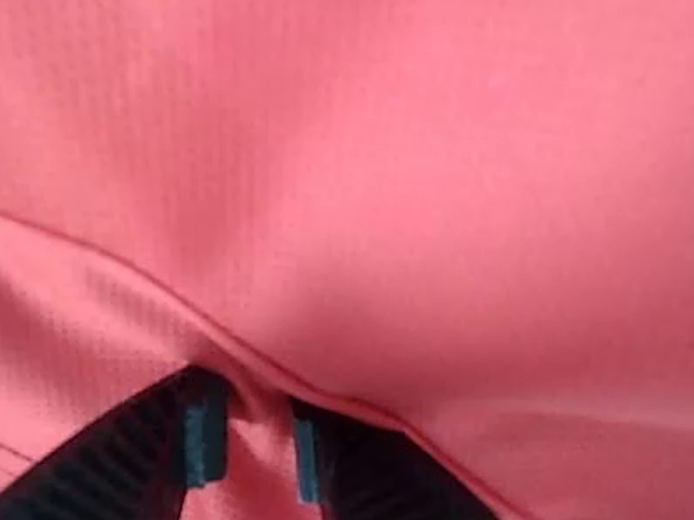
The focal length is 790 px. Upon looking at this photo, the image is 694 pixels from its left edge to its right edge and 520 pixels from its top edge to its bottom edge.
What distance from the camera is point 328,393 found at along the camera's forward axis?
0.360ft

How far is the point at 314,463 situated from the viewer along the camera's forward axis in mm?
109

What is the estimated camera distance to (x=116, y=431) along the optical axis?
102mm

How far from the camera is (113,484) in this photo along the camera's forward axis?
0.309 feet

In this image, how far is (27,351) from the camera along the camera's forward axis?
110 mm

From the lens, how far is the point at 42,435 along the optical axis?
11.8 centimetres

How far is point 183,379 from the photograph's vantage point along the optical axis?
110 mm

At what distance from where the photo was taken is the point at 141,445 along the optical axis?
101 millimetres
